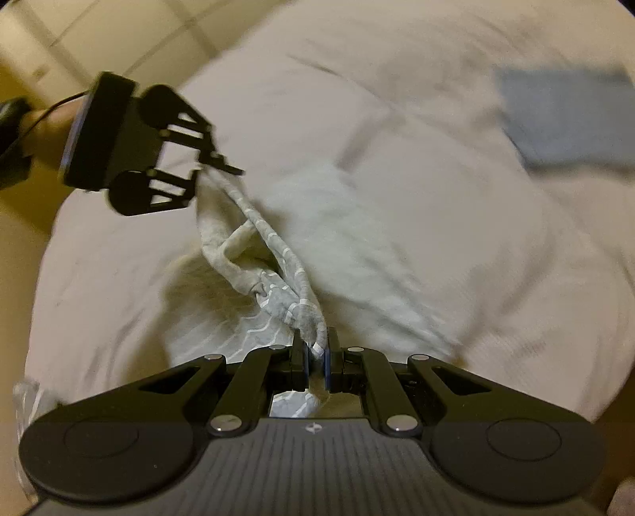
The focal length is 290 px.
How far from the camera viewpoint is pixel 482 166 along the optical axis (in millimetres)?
272

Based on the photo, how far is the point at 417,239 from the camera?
262mm

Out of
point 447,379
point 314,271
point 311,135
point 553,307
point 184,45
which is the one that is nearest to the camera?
point 447,379

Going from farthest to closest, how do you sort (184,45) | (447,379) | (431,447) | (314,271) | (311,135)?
(184,45) > (311,135) > (314,271) > (447,379) > (431,447)

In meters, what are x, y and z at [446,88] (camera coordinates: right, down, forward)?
(0.192, -0.261, 0.332)

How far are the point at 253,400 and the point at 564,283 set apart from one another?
0.26 meters

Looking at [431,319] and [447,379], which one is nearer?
[447,379]

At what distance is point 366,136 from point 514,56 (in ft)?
0.91

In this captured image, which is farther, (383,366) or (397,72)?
(397,72)

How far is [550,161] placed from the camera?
23.3 cm

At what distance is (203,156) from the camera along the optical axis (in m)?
0.26

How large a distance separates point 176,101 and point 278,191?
190 millimetres

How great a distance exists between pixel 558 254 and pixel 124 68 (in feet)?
7.48

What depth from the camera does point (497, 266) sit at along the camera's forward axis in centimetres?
21.6

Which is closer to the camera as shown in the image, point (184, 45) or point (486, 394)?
point (486, 394)

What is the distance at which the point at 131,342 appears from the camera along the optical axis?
40.4cm

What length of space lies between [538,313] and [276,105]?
54.4 cm

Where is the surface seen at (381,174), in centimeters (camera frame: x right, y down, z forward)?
(8.0, -11.2, 32.3)

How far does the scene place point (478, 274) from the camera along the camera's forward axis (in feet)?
0.73

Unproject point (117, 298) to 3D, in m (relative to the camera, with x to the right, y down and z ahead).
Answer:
(-0.371, 0.052, 0.472)

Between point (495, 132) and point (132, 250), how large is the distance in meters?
0.65

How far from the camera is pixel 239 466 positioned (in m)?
0.04

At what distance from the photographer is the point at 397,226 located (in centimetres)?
28.0
